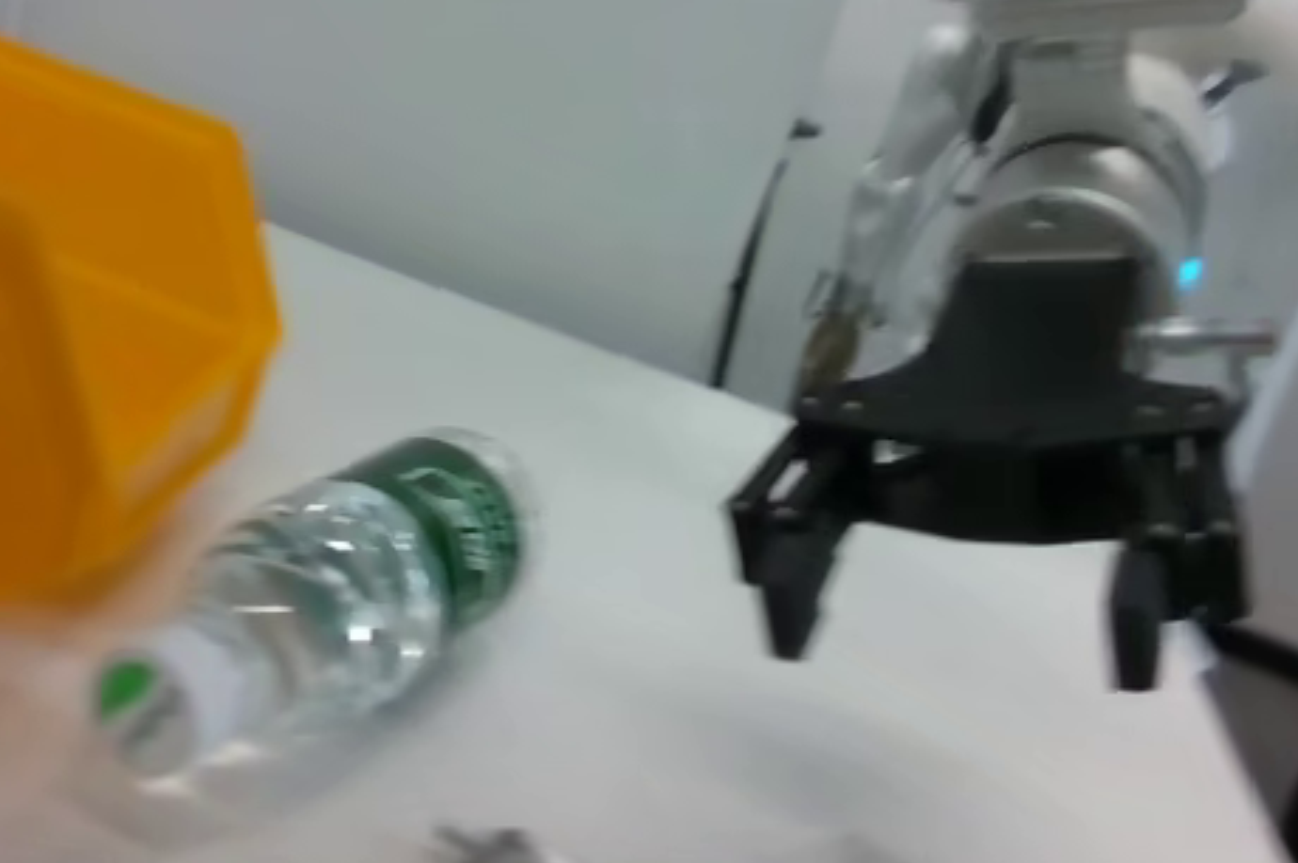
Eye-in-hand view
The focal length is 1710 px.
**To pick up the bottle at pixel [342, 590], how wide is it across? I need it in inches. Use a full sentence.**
To fit around the bottle at pixel [342, 590], the fingers should spread 2.3 inches.

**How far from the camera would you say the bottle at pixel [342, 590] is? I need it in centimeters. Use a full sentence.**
The camera is separated from the bottle at pixel [342, 590] by 42.8 centimeters.

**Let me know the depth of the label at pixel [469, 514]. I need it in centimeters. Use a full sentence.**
The label at pixel [469, 514] lies at roughly 47.7 centimeters from the camera.

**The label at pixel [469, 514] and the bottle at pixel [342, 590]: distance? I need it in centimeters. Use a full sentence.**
The real-world distance between the label at pixel [469, 514] and the bottle at pixel [342, 590] is approximately 6.0 centimeters.

